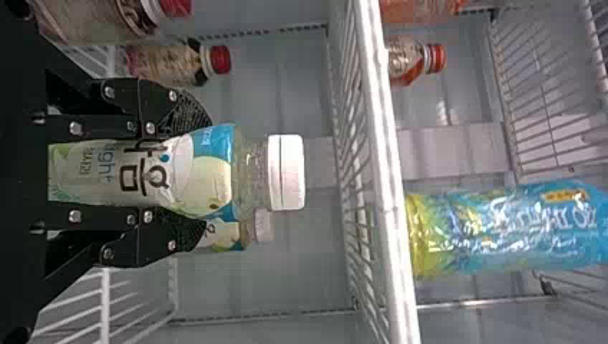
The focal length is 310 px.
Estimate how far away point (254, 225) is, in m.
0.359
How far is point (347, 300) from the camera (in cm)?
48.7
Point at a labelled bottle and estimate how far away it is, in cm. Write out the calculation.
Position in the image: (182, 65)
Opposite edges: (126, 62), (230, 62)
Size in the image = 230 - 126 = 104 px
Physical size ≈ 12.7 cm
Depth = focal length × physical size / size in the image = 310 × 12.7 / 104 = 37.9 cm
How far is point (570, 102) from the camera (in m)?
0.435
